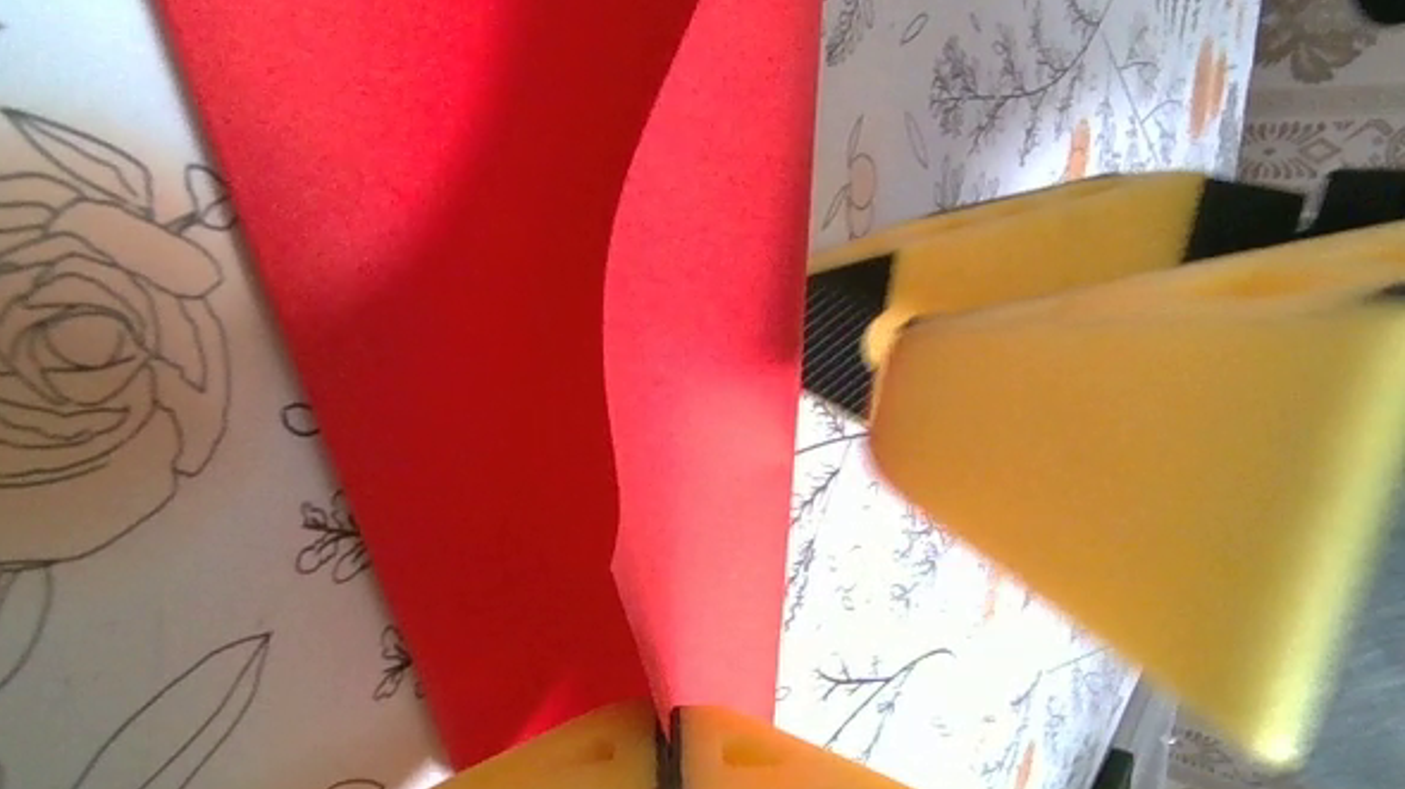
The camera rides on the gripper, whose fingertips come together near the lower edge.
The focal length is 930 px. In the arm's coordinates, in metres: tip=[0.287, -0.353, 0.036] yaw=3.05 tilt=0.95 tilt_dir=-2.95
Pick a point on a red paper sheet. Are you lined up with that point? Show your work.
Red paper sheet: at (502, 75)
Where the gripper would land if lowered vertically: (558, 705)
Gap right in the image ~ -0.004 m
Gap up in the image ~ 0.066 m
Image right, in the arm's axes = (cos(yaw), sin(yaw)) = (cos(3.05), sin(3.05)) = (-0.996, 0.091)
Image up, in the arm's axes = (-sin(yaw), cos(yaw)) = (-0.091, -0.996)
Move = gap right * image right + gap up * image up = -0.004 * (-0.996, 0.091) + 0.066 * (-0.091, -0.996) = (-0.002, -0.066) m
Goal = tip + move = (0.287, -0.353) + (-0.002, -0.066) = (0.285, -0.419) m
Length of the move = sqrt((-0.002)**2 + (-0.066)**2) = 0.066 m
Lined up (within 0.02 m)? 0.066 >= 0.02, so no
